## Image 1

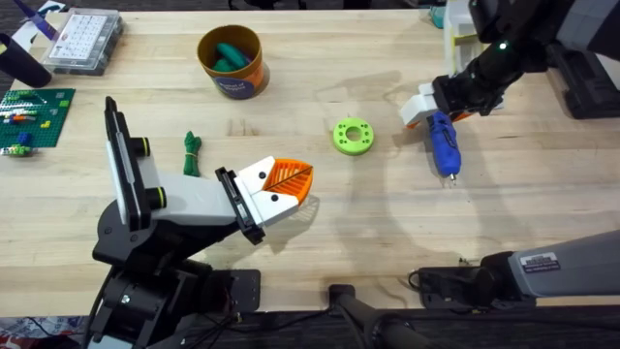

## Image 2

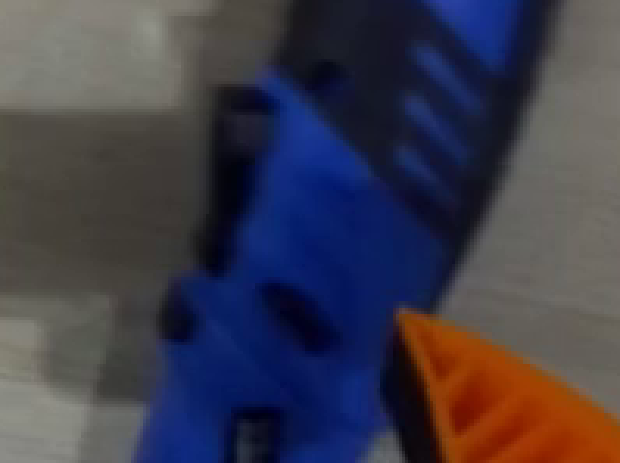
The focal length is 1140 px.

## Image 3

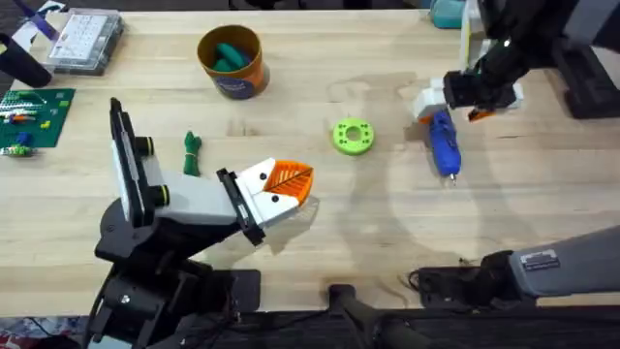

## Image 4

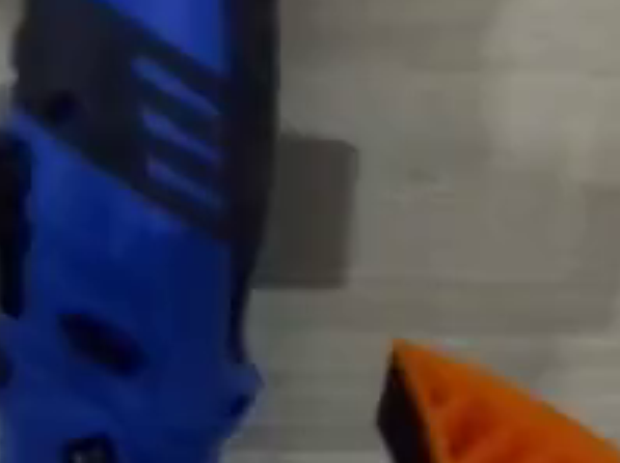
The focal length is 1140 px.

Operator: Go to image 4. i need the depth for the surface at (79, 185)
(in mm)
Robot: 195
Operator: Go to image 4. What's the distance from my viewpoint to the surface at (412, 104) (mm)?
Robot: 246
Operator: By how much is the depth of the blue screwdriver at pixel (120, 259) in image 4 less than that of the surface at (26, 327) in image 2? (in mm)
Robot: 50
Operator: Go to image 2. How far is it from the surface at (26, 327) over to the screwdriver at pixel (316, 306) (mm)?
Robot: 75
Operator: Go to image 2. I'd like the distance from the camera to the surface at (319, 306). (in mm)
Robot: 211
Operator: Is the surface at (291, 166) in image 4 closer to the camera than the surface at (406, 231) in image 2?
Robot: No
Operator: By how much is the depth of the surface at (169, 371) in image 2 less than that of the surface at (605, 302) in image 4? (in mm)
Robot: 49
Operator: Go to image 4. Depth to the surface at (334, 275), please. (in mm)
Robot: 257
